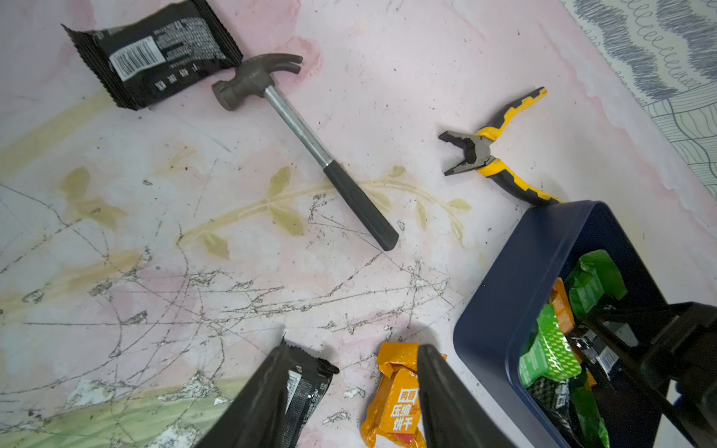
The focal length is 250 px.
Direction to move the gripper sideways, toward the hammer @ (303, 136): left.
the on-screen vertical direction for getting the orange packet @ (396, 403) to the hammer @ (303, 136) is up
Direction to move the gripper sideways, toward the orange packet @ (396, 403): right.
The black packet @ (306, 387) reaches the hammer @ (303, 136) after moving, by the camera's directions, 0 inches left, 6 inches up and 1 inch forward.
